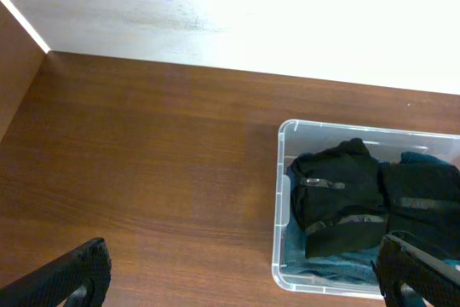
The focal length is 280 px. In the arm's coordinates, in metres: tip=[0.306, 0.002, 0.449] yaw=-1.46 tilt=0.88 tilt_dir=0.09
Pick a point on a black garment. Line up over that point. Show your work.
Black garment: at (339, 209)
Going straight down, the gripper lands at: (237, 273)
Offset right in the image ≈ 0.162 m
Offset up in the image ≈ 0.096 m
Image right, in the arm's axes = (cos(yaw), sin(yaw)) = (cos(-1.46), sin(-1.46)) = (0.111, -0.994)
Image up, in the arm's axes = (-sin(yaw), cos(yaw)) = (0.994, 0.111)
Move = offset right × image right + offset up × image up = 0.162 × (0.111, -0.994) + 0.096 × (0.994, 0.111) = (0.113, -0.150) m
New position = tip + move = (0.306, 0.002) + (0.113, -0.150) = (0.419, -0.148) m
Length of the move = √(0.113² + (-0.150)²) = 0.188 m
Lined up before the move (within 0.02 m)? 0.188 ≥ 0.02, so no
